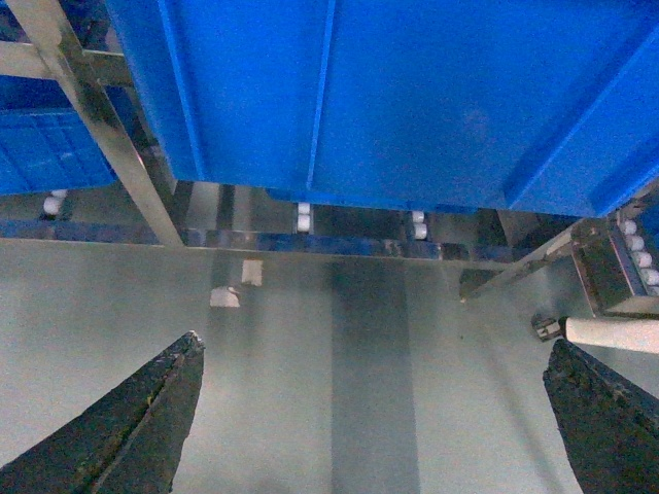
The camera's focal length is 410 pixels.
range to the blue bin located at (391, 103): 0.214 m
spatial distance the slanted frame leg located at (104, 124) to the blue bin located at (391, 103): 0.342 m
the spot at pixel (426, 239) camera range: 0.804 m
